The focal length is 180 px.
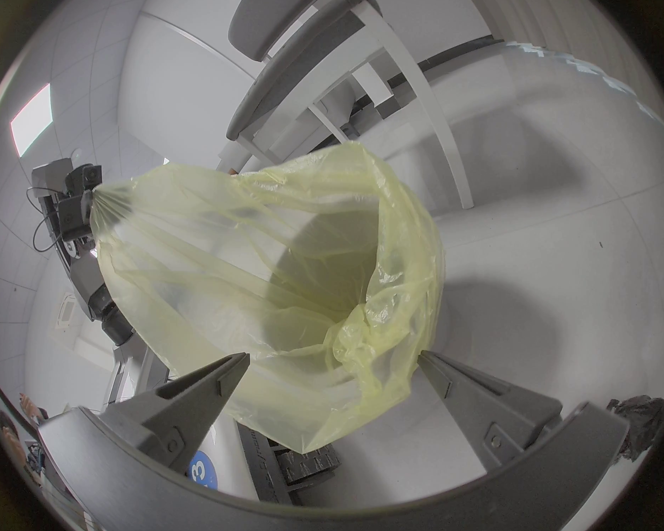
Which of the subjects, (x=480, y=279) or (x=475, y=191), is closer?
(x=480, y=279)

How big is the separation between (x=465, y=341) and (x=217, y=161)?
2.905 metres

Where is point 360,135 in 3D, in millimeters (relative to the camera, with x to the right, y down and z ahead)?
(183, -837, 1018)

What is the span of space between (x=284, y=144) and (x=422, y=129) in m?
0.910

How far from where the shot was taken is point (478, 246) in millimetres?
293

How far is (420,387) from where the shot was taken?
25.3cm

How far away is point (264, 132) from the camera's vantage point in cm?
30.4

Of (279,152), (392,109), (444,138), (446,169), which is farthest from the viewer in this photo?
(279,152)

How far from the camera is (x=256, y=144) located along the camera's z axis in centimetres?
33.4

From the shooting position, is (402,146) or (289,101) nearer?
(289,101)

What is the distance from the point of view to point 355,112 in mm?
1426

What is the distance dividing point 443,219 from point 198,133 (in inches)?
109.75

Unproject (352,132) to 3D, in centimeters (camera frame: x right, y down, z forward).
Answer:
(14.4, -93.1, 110.4)

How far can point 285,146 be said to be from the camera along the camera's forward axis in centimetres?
111.8

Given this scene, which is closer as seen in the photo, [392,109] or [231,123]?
[231,123]

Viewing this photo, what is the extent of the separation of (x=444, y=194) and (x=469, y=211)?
0.094 metres

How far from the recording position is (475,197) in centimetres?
33.3

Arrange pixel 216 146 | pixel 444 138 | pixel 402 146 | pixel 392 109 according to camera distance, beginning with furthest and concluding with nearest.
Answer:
pixel 216 146
pixel 392 109
pixel 402 146
pixel 444 138

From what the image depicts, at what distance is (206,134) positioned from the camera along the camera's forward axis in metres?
1.659

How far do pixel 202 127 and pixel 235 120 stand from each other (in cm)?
237.5

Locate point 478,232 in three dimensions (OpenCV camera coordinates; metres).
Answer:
(0.294, -0.066, 0.302)

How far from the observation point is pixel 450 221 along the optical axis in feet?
1.179

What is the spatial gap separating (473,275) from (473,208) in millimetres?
160
